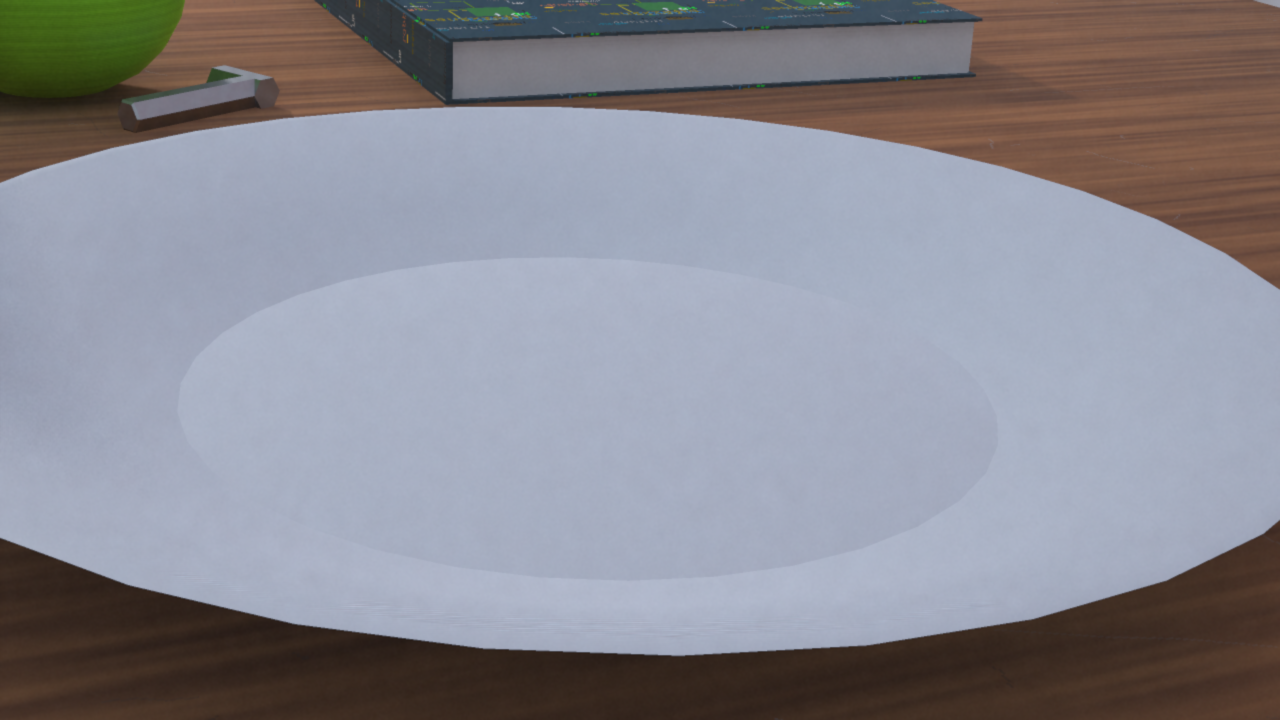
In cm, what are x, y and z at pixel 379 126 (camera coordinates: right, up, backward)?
(-5.6, 5.0, -39.1)

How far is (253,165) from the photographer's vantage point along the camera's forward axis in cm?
36.9

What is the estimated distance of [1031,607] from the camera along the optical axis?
20.4 centimetres

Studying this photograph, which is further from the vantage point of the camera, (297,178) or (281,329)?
(297,178)

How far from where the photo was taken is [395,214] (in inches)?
14.58

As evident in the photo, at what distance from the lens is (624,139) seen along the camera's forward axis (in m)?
0.398

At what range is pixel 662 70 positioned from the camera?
520 mm

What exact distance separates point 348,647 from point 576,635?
0.160ft

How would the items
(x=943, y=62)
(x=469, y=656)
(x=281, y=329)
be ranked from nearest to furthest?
(x=469, y=656), (x=281, y=329), (x=943, y=62)

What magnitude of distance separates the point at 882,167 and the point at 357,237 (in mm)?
111

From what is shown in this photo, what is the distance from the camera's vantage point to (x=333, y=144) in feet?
1.254

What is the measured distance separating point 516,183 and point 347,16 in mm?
222

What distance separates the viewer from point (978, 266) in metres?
0.351

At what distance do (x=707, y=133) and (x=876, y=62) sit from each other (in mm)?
163

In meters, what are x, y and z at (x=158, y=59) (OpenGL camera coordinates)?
(-0.140, 0.087, -0.530)

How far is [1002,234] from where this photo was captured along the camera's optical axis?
0.357 m

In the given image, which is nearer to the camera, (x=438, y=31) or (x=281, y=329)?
(x=281, y=329)
